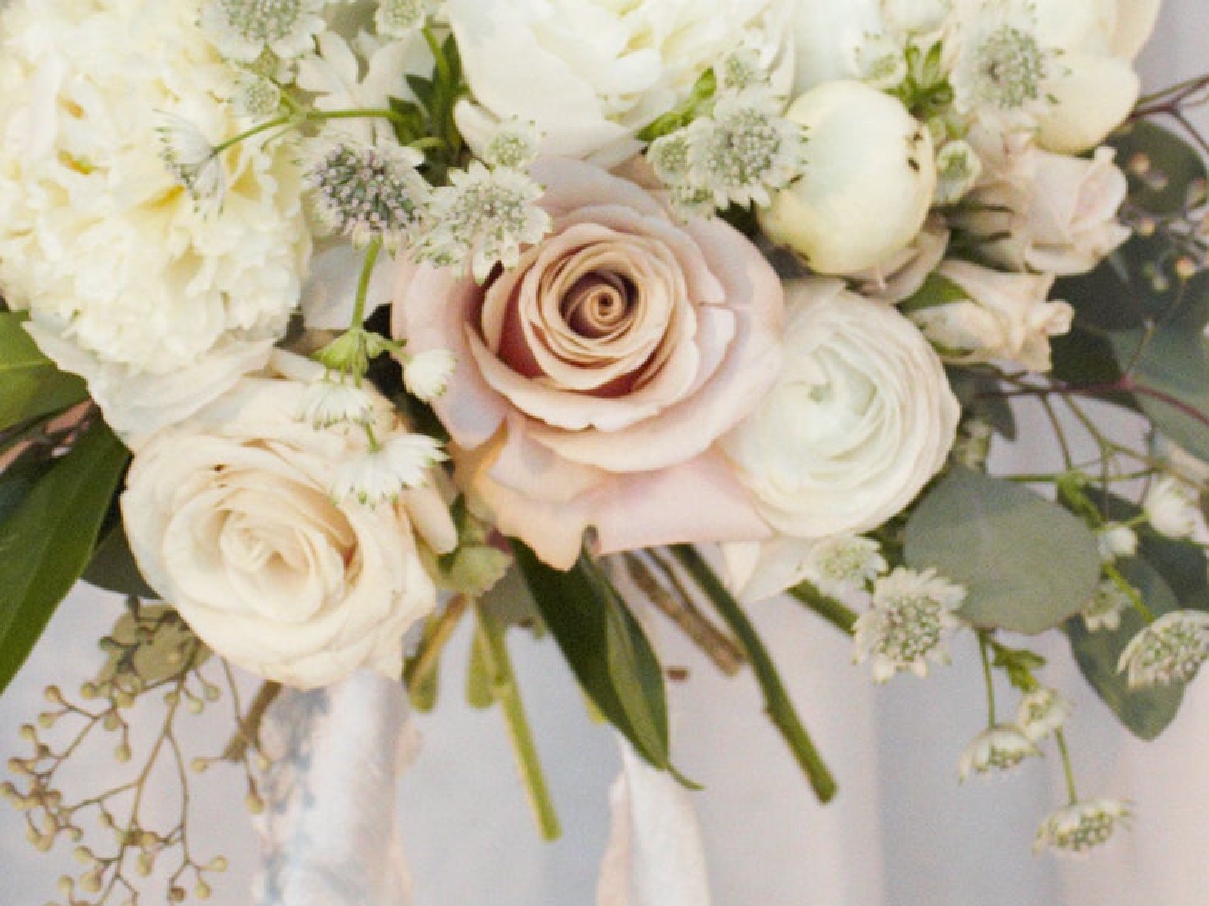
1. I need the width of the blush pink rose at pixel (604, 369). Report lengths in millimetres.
74 millimeters
